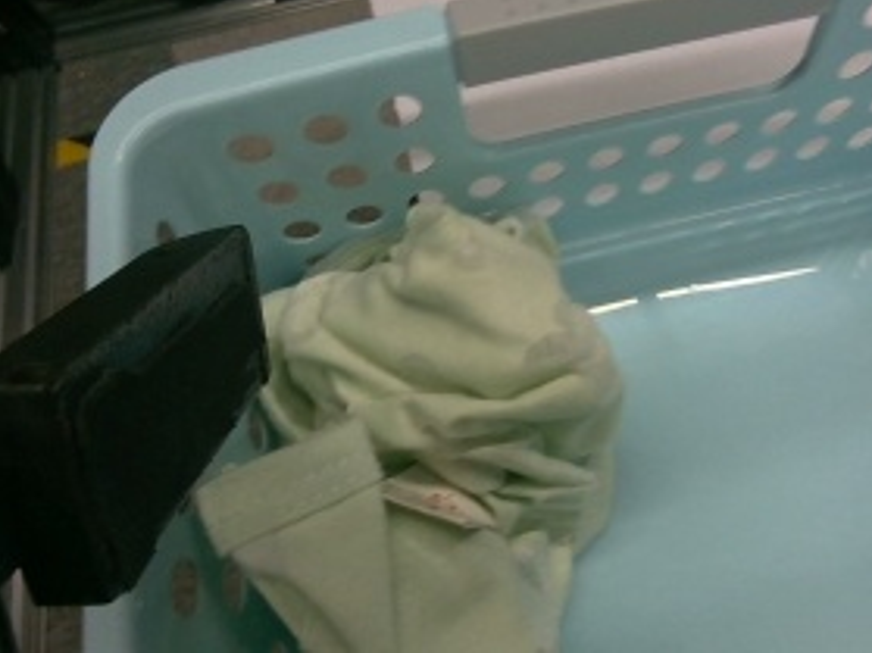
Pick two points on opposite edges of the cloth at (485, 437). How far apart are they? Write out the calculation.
Physical size ≈ 7.5 cm
Endpoints: (269, 415), (611, 451)
Size in the image = √((611 - 269)² + (451 - 415)²) = 344 px
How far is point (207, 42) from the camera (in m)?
1.143
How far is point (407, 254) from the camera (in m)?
0.133
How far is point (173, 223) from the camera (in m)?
0.130
